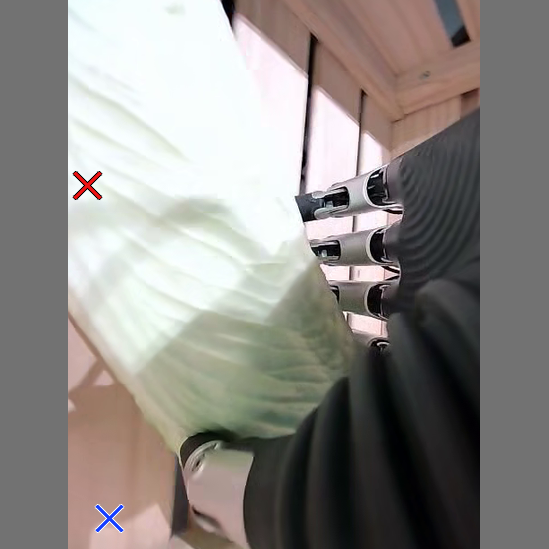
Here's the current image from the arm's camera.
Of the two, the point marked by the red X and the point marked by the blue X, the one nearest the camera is the point marked by the red X.
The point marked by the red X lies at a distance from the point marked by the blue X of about 0.137 m.
